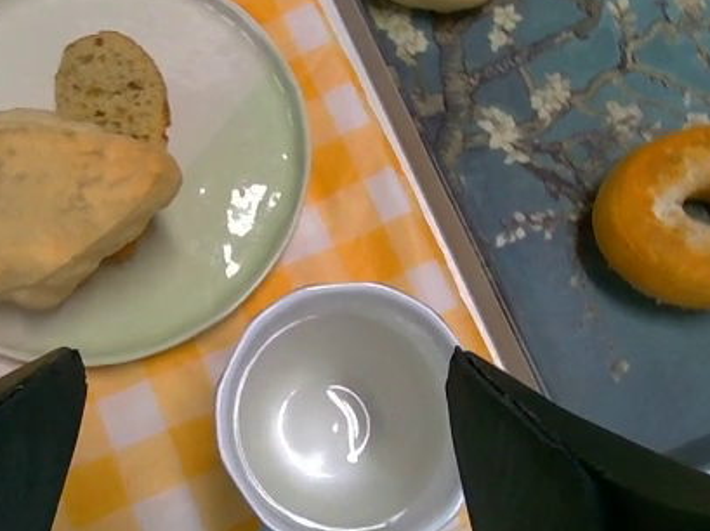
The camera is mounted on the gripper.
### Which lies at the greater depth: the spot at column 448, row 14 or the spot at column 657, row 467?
spot at column 448, row 14

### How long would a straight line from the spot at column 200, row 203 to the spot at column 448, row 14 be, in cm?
17.0

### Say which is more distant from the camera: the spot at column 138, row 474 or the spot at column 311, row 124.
spot at column 311, row 124

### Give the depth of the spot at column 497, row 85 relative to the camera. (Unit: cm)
36.5

